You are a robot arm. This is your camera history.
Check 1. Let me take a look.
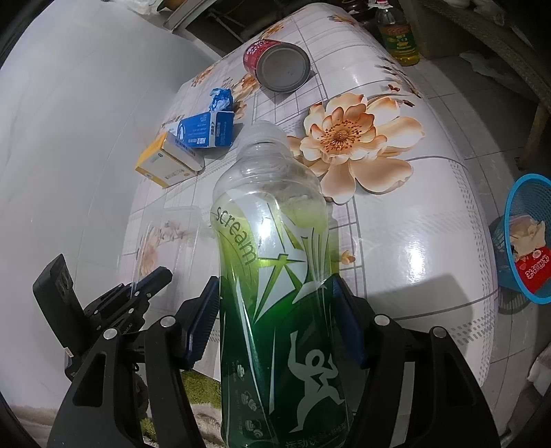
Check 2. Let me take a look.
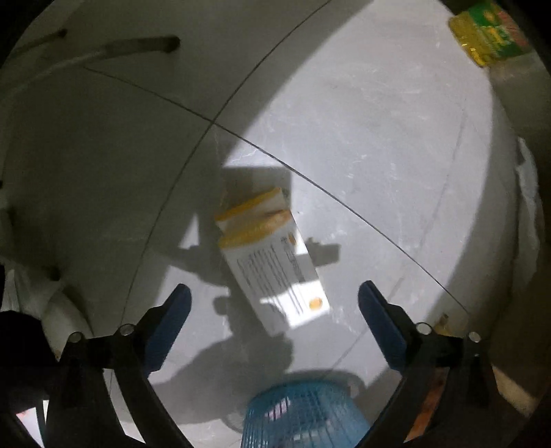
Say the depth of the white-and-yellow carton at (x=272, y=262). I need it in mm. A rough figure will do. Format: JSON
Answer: {"answer_mm": 193}
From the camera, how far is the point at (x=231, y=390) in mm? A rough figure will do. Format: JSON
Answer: {"answer_mm": 259}
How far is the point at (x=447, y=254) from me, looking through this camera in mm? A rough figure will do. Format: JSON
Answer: {"answer_mm": 252}
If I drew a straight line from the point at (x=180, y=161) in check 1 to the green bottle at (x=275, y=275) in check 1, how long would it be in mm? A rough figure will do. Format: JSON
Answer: {"answer_mm": 236}
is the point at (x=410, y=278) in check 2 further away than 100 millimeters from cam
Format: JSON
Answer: {"answer": true}
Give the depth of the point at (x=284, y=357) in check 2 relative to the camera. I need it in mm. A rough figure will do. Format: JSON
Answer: {"answer_mm": 252}
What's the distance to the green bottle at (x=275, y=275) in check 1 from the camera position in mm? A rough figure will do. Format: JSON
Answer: {"answer_mm": 91}
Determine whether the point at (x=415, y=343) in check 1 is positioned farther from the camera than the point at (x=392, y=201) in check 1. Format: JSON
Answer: {"answer": false}
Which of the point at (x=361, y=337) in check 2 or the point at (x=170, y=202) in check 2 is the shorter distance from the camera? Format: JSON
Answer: {"answer": "point at (x=170, y=202) in check 2"}
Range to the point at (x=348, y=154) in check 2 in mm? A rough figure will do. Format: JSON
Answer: {"answer_mm": 215}
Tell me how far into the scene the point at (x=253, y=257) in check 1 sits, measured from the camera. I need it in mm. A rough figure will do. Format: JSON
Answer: {"answer_mm": 95}
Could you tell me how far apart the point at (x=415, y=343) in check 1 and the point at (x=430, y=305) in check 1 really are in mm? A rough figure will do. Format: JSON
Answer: {"answer_mm": 38}
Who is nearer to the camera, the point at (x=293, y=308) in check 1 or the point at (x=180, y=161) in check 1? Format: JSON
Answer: {"answer": "point at (x=293, y=308) in check 1"}
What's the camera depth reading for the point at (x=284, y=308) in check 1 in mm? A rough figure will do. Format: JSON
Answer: {"answer_mm": 86}
